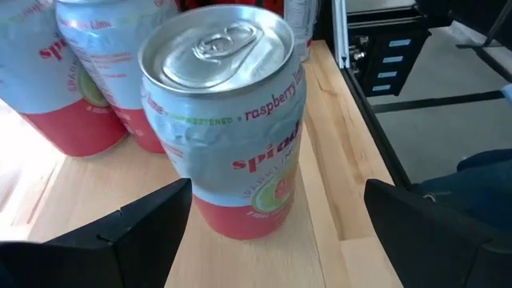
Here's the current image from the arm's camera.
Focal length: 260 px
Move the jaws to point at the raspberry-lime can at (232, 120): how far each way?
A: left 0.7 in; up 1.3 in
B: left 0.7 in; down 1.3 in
A: left 0.7 in; up 1.3 in
